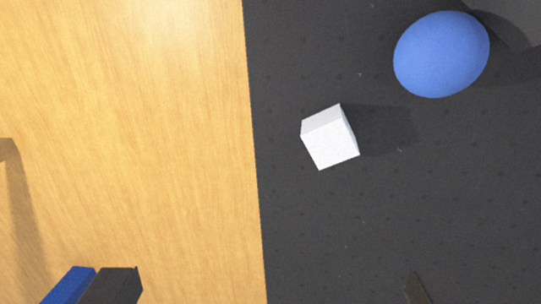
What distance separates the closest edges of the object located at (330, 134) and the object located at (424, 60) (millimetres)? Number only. 47
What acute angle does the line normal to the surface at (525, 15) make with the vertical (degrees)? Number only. 48
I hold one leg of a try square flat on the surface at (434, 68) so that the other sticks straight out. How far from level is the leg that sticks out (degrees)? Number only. 67
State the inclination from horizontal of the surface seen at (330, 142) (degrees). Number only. 0
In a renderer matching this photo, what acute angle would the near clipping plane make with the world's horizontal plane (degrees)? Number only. 30
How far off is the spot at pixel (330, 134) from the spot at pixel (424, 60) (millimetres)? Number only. 81
